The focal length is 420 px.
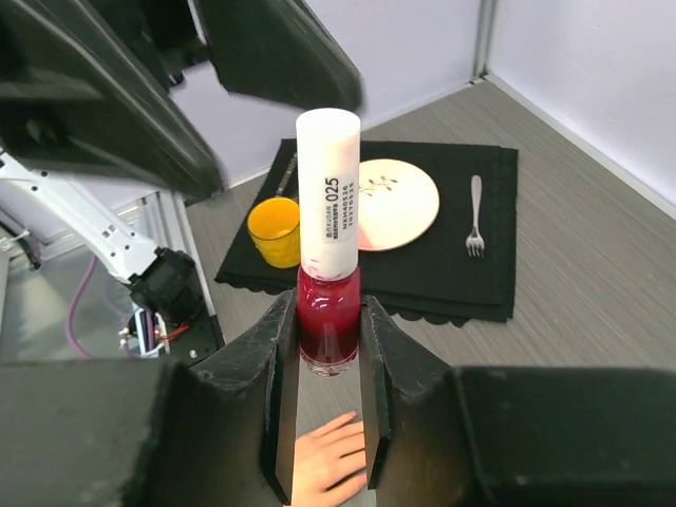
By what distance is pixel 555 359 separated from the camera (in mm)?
537

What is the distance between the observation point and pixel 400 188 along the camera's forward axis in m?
0.736

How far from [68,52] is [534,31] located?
0.886 m

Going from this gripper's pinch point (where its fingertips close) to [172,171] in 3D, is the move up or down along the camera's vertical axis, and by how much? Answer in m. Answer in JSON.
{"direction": "up", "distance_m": 0.037}

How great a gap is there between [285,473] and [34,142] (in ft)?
0.405

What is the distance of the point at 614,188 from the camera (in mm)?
680

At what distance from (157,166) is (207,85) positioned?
715 mm

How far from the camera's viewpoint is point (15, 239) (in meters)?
0.756

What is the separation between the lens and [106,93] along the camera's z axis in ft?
0.314

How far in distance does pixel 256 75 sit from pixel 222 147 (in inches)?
28.93

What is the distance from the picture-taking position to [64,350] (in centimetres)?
66.2

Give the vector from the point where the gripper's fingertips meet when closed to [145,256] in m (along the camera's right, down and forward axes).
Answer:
(-0.250, -0.014, 0.387)

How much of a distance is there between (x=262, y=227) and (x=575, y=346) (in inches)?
18.35

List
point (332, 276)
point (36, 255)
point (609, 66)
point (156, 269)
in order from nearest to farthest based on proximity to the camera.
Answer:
1. point (332, 276)
2. point (156, 269)
3. point (609, 66)
4. point (36, 255)

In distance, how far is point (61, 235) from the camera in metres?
0.811

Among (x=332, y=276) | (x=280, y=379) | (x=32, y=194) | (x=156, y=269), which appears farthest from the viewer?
(x=156, y=269)

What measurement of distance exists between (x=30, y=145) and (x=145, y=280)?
1.469 feet

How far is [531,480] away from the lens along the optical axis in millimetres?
30

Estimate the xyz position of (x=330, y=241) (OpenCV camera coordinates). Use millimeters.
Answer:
(-2, -3, 107)

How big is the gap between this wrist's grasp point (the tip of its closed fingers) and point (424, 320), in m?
0.471

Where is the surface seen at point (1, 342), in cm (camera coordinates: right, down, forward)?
(-56.9, 15.1, 68.9)

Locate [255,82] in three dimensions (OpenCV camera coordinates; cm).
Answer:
(-3.0, -6.1, 14.9)

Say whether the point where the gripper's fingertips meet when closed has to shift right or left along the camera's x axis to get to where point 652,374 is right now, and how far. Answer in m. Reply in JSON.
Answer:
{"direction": "right", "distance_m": 0.029}

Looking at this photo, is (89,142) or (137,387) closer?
(137,387)

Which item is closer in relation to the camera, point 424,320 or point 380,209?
point 424,320

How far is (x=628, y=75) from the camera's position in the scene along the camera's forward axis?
643mm

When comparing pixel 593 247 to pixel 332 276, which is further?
pixel 593 247
